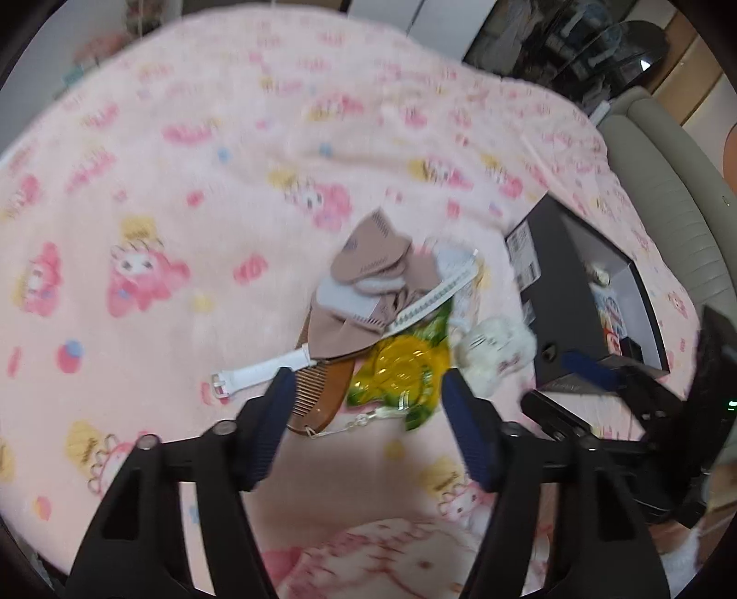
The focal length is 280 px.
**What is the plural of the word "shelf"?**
Shelves

**Find the distance between the yellow packet seen at <401, 369> and the camera.**
Roughly 21.2 cm.

**As seen in the photo, which lies farther from the camera: the surface at <477, 135> or the surface at <473, 406>?**
That would be the surface at <477, 135>.

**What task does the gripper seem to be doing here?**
Picking items from a pile

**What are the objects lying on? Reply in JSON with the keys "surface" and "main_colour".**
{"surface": "patterned fabric sheet", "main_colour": "pink"}

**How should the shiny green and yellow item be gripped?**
Gently, without squashing or tearing it

**Camera-to-black box seen at <581, 295> range?**
That's 23.4 cm.

**Depth of the comb seen at <318, 392> from the viewer?**
Roughly 20.1 cm.

